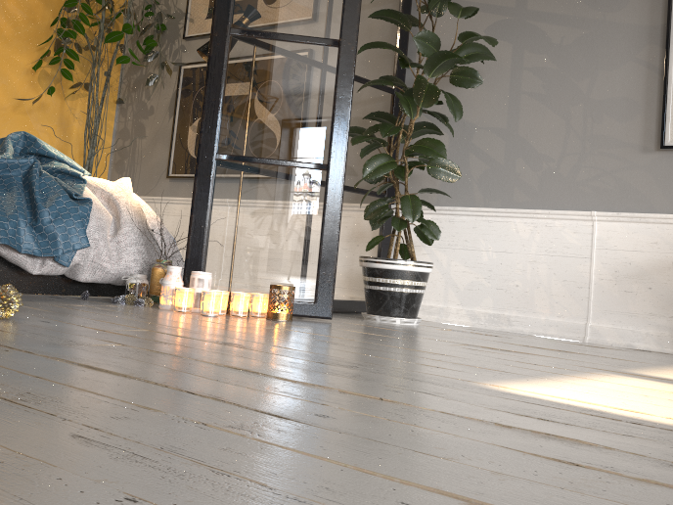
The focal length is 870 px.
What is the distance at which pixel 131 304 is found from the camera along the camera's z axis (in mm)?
3658

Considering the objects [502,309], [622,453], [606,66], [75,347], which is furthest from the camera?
[502,309]

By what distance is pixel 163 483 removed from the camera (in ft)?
3.17

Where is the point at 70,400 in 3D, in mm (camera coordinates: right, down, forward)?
(-417, 231, 1399)

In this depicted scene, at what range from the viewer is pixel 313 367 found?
2.11 meters

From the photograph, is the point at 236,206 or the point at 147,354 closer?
the point at 147,354

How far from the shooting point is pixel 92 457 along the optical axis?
1.05 m

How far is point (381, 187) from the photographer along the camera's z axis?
14.0 feet

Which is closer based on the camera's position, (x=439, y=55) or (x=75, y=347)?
(x=75, y=347)

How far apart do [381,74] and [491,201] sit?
92 cm

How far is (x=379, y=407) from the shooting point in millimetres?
1595

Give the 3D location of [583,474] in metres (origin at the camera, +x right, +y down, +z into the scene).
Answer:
(0.34, 0.30, 1.21)

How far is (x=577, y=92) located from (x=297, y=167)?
4.69 ft

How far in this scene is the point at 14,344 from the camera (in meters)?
2.02

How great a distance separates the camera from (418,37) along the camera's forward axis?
3.70 meters

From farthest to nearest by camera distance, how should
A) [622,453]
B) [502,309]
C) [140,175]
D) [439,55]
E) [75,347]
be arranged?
[140,175]
[502,309]
[439,55]
[75,347]
[622,453]

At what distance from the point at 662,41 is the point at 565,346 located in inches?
58.2

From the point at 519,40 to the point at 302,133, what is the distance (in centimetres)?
134

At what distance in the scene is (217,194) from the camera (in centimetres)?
372

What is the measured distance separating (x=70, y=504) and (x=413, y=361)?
5.43 feet

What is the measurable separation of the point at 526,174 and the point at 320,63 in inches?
47.6

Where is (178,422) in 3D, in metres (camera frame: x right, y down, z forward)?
(-0.23, 0.25, 1.30)
